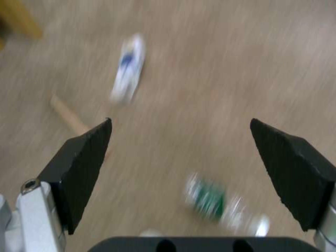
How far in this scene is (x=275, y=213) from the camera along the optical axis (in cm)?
37.9

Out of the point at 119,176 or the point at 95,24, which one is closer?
the point at 119,176

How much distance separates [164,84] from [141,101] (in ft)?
0.26

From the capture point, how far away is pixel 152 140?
46.7cm

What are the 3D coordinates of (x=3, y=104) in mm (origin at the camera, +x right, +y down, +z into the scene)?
(-531, -54, 541)

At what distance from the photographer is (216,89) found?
1.658 feet

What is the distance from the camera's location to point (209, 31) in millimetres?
590

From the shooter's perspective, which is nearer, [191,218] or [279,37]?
[191,218]

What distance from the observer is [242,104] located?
48.0 centimetres

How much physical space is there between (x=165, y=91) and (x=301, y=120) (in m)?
0.38

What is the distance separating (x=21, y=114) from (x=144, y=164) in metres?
0.42

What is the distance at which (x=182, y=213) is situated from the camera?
0.40 m

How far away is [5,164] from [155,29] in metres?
0.56

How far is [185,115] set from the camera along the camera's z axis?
1.587 feet

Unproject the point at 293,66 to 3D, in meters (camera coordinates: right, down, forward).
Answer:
(0.378, -0.138, 0.510)

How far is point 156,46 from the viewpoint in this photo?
0.59 m
